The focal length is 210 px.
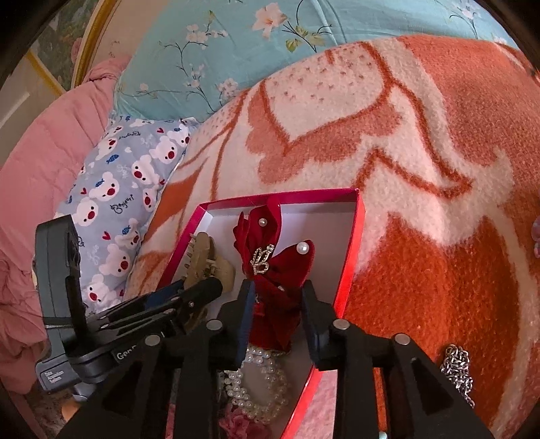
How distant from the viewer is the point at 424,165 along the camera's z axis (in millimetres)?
152

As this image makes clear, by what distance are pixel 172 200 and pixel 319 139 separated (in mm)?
319

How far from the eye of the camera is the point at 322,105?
0.818 ft

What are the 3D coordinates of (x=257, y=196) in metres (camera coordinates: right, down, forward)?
(-0.016, -0.035, 0.203)

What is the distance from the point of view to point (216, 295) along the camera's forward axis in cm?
16.6

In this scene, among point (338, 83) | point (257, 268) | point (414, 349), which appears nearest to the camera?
point (414, 349)

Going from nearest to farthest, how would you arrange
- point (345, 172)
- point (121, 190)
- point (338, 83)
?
point (345, 172) → point (338, 83) → point (121, 190)

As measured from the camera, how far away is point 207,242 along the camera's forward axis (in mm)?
215

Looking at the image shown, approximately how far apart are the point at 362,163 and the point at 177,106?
1.583 feet

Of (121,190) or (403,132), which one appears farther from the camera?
(121,190)

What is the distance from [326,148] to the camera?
0.217 m

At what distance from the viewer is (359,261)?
0.144 m

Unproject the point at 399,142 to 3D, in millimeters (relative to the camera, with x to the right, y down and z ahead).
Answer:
(129, -92, 172)

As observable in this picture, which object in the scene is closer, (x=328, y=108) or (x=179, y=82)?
(x=328, y=108)

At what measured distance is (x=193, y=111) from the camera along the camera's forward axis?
429 millimetres

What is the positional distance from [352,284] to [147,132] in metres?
0.532

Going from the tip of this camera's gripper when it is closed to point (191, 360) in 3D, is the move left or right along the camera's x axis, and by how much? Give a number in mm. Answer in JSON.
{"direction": "left", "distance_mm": 30}

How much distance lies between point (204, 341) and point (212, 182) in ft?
0.971

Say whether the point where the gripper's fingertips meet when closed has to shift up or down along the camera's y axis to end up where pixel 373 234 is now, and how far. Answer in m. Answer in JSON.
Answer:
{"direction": "up", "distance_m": 0.034}

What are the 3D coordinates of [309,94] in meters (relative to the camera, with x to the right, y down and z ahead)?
(0.055, -0.210, 0.266)

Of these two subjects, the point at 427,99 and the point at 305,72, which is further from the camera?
the point at 305,72

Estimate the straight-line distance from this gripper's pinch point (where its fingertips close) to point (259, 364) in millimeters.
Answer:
63

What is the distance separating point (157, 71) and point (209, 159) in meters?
0.297

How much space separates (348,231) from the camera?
0.510 ft

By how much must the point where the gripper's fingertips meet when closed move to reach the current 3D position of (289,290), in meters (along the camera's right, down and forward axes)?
(0.009, 0.002, 0.004)

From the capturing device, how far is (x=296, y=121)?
264 millimetres

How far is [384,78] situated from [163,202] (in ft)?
1.587
